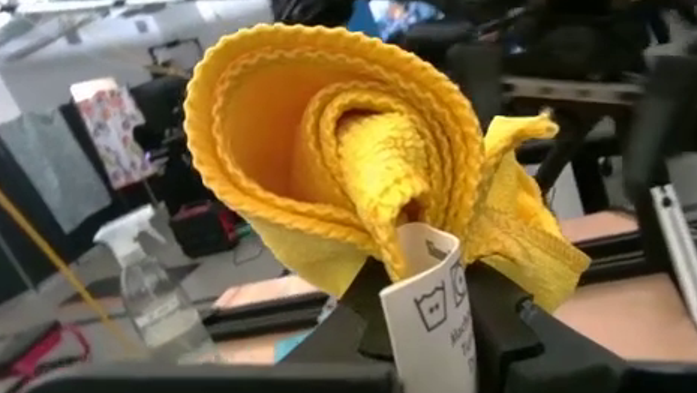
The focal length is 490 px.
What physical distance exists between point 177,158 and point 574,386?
461.7cm

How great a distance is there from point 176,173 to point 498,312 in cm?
462.0

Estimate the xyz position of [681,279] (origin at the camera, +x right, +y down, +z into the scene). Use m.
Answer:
(0.328, 0.082, 0.460)

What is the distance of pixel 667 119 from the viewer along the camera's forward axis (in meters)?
0.236

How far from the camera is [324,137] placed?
3.68 inches

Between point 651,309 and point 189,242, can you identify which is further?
point 189,242

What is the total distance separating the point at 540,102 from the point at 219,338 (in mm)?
654

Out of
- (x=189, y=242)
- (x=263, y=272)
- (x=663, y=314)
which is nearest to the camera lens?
(x=663, y=314)

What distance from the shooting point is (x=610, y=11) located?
0.828 feet

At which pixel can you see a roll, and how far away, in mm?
(370, 150), 87 mm

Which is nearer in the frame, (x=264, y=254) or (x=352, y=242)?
(x=352, y=242)

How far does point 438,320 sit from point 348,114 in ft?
0.145

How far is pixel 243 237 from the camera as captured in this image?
4.157 m

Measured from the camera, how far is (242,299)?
0.877 meters

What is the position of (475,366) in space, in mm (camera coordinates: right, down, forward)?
(18, 24, 69)

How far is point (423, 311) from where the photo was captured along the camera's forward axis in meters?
0.067

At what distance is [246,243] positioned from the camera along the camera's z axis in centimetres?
398.4

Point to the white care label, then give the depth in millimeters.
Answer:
(426, 339), 67 millimeters

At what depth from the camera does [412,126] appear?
9.0cm

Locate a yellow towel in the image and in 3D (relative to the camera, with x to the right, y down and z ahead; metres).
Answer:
[339,137], at (-0.002, -0.011, 0.094)
